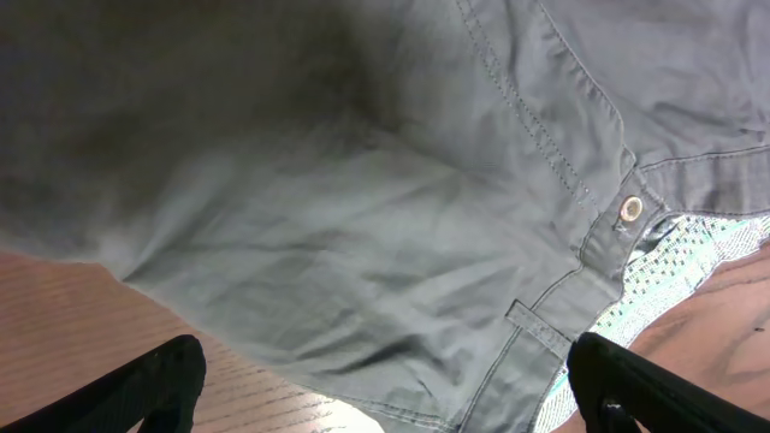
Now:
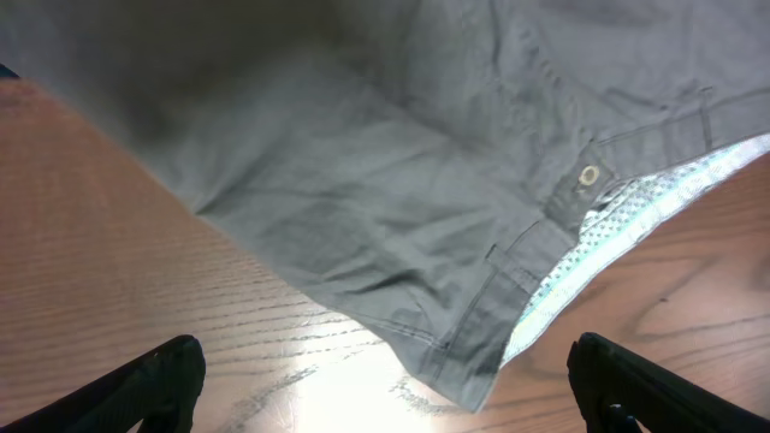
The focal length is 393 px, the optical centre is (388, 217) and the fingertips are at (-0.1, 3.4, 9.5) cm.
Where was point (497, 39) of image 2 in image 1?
[514, 41]
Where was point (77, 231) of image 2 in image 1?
[28, 339]
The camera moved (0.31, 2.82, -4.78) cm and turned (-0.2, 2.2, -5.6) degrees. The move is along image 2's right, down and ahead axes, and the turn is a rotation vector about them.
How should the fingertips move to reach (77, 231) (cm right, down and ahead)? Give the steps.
In image 1: (28, 339)
Lens distortion: small
Without the rotation = (28, 339) rotated by (0.2, -2.2, 5.6) degrees = (-11, 304)
Parallax in x = -11 - 77 = -88 px
Pixels from centre = -11 - 388 = -399 px
Depth = (focal length * move right - pixels from centre * move ahead) / parallax = (393 * 0.31 - (-399) * (-4.78)) / (-88) = (121.83 - 1907.22) / (-88) = -1785.39 / (-88) = 20.3 cm
Right of the camera ~ -16.3 cm
Down from the camera ~ 0.7 cm
Offset = (right, down, depth) - fingertips = (-16.3, 0.7, 20.3) - (-0.1, 3.4, 9.5) = (-16.2, -2.7, 10.8) cm
Between the fingers? no
